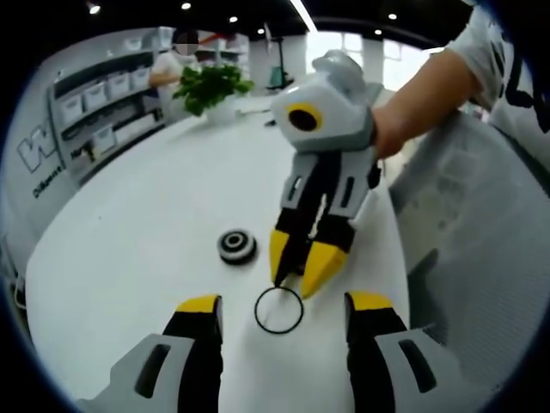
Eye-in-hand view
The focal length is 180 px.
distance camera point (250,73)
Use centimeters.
I'd say 392.7 centimeters.
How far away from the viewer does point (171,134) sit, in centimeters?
Looks like 75.4 centimeters.
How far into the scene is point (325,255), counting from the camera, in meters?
Close to 0.126 meters.
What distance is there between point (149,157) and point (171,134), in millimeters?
Somewhere around 303 millimeters.
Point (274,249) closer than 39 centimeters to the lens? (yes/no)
Yes
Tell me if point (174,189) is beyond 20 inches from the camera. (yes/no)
No
